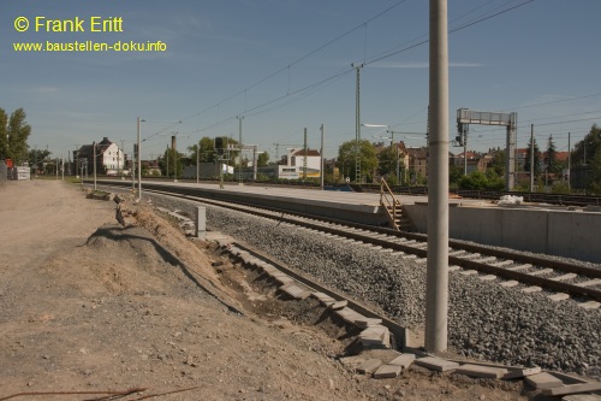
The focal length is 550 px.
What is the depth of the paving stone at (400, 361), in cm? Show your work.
Endpoints: (389, 362), (413, 362)
Physical size ≈ 28.6 cm
Size in pixels = 413 - 389 = 24 px
Depth = focal length × physical size / size in pixels = 550 × 28.6 / 24 = 655.4 cm
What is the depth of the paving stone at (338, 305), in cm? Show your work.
Endpoints: (329, 306), (347, 303)
Physical size ≈ 31.0 cm
Size in pixels = √((347 - 329)² + (306 - 303)²) = 18 px
Depth = focal length × physical size / size in pixels = 550 × 31.0 / 18 = 947.2 cm
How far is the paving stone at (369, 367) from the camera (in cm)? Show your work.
Endpoints: (360, 373), (379, 359)
Physical size ≈ 27.5 cm
Size in pixels = √((379 - 360)² + (373 - 359)²) = 24 px
Depth = focal length × physical size / size in pixels = 550 × 27.5 / 24 = 630.2 cm
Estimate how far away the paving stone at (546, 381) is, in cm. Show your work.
Endpoints: (525, 378), (564, 384)
Physical size ≈ 38.8 cm
Size in pixels = √((564 - 525)² + (384 - 378)²) = 39 px
Depth = focal length × physical size / size in pixels = 550 × 38.8 / 39 = 547.2 cm
